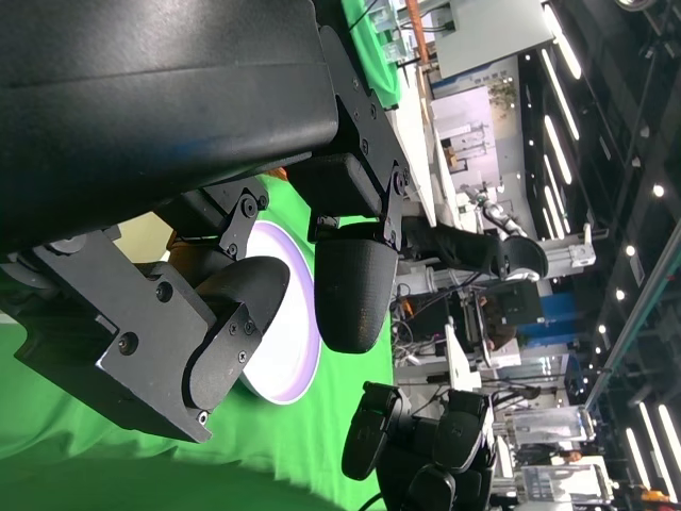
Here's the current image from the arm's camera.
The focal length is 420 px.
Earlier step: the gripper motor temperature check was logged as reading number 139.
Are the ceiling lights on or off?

On

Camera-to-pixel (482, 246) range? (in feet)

6.7 feet

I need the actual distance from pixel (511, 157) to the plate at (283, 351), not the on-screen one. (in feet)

19.2 feet

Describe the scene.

A black robot gripper is in the foreground above a green cloth, with a white, purple-rimmed dish partly hidden behind its fingers. Another black robotic gripper is near the bottom. The view is turned sideways, showing a large indoor workspace with tables, equipment and bright strip lights on a dark ceiling.

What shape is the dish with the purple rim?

Round

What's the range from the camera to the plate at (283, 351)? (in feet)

1.6 feet

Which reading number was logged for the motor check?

The motor temperature check was logged as reading number 139.

